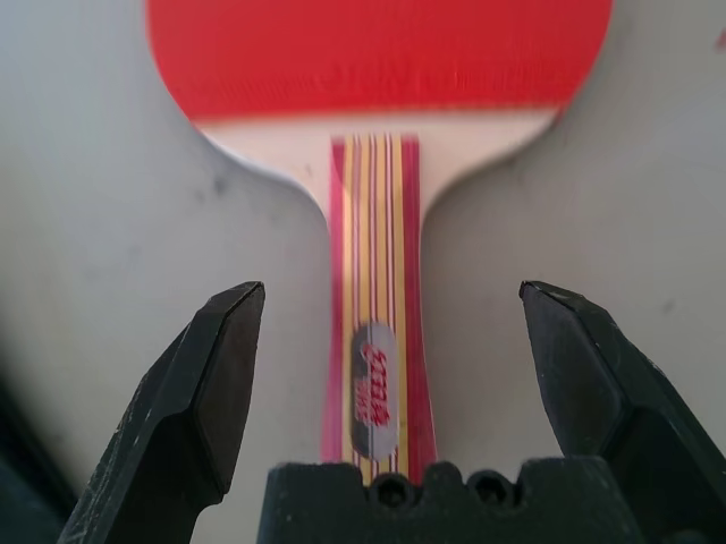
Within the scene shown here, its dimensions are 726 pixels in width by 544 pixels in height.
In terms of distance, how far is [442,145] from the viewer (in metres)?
0.125

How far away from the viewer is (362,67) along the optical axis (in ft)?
0.424

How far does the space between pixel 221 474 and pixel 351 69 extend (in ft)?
0.360

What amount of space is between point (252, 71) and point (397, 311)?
0.272 ft

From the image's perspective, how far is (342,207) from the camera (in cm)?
11.6

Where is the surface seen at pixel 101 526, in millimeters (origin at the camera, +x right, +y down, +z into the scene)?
(-31, 31, 54)

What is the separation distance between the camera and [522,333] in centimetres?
12.1

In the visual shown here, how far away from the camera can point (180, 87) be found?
13.2cm

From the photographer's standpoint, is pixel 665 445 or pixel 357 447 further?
pixel 357 447

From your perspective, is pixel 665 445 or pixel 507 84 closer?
pixel 665 445

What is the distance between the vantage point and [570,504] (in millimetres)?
58

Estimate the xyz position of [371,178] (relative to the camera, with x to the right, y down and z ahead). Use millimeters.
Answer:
(4, -25, 118)

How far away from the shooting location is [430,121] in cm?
12.6

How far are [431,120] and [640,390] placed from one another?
0.085m

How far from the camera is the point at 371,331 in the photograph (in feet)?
0.352

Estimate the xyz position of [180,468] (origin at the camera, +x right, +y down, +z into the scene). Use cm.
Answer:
(-2.8, 3.2, 7.2)

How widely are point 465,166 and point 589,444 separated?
76mm

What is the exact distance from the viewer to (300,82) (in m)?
0.130

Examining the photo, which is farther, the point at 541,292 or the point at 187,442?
the point at 541,292

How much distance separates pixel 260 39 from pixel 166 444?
0.377 ft

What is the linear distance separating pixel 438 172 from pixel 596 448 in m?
0.077
